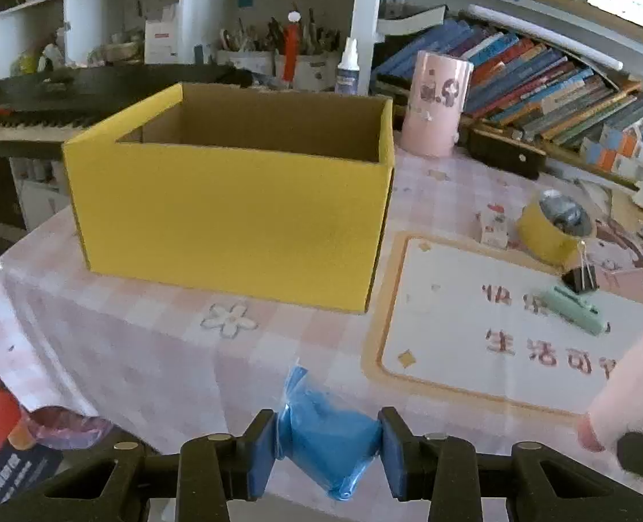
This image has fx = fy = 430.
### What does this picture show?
A black gripper holds a crumpled blue bag in front of a checkered table with an open yellow box, a pink cup, a white mat with red Chinese characters and a row of books behind.

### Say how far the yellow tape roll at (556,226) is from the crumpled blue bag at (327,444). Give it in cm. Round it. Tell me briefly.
Approximately 39 centimeters.

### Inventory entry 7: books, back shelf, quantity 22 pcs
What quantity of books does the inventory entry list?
22 pcs

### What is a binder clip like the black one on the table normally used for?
It is normally used to hold loose sheets of paper together.

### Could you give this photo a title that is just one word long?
Tabletop

